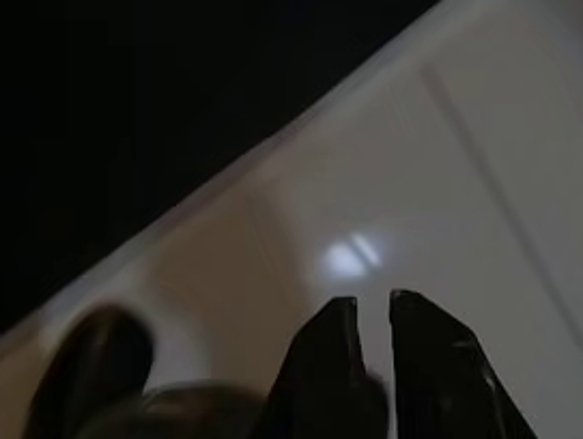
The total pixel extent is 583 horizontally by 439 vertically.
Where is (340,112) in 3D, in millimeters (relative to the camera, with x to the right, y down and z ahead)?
(43, -91, 752)

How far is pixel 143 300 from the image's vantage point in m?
0.692

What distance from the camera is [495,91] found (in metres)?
0.822

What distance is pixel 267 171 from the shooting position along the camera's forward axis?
28.53 inches

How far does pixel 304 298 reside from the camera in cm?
73.7

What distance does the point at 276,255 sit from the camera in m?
0.727

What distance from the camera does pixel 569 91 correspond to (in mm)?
857

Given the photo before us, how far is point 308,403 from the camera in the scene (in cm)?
8.6

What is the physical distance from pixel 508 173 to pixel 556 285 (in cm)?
12.1

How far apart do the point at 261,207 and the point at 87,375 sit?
193mm

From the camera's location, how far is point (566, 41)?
862 mm

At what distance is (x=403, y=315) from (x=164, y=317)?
615 millimetres

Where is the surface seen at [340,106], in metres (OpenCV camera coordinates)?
(0.043, -0.097, 0.753)

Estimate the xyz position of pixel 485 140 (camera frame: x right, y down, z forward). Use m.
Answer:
(0.182, -0.073, 0.814)

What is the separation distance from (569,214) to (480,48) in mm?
185

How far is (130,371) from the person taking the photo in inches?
26.01

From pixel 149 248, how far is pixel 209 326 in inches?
3.21
